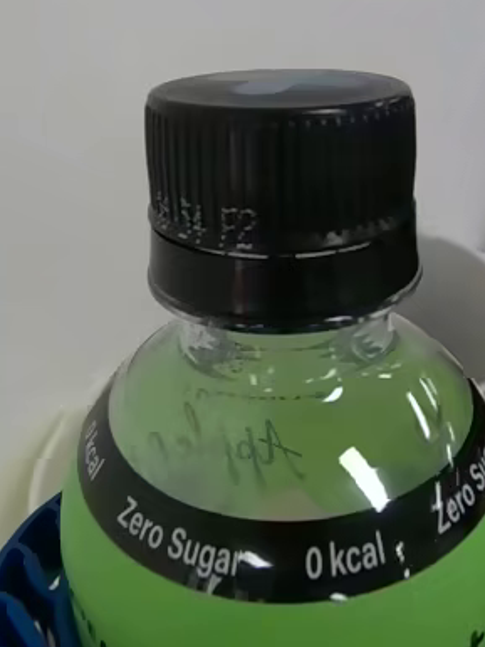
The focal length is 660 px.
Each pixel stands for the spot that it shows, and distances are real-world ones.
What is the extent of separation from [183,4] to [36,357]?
0.741 ft

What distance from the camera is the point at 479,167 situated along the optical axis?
2.483 feet

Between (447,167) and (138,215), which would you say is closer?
(138,215)

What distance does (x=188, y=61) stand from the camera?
38.8cm

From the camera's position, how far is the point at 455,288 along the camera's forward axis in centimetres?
58.6

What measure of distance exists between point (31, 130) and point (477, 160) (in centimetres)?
56.8

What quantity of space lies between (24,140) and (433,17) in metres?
0.391

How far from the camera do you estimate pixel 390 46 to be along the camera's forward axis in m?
0.523

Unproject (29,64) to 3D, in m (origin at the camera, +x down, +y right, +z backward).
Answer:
(-0.128, -0.105, -0.322)

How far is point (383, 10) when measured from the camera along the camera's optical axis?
496 mm

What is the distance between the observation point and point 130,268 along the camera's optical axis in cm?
43.2

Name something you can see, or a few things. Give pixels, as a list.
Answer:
- bottle (289, 547)

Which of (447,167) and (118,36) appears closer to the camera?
(118,36)

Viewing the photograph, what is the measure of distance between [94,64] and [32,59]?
0.036m

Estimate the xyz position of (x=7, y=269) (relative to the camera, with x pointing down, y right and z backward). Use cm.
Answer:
(-3.0, -12.7, -36.8)

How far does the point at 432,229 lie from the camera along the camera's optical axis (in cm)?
73.6

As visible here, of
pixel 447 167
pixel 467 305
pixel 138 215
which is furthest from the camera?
pixel 447 167

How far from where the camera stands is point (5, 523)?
0.452 meters
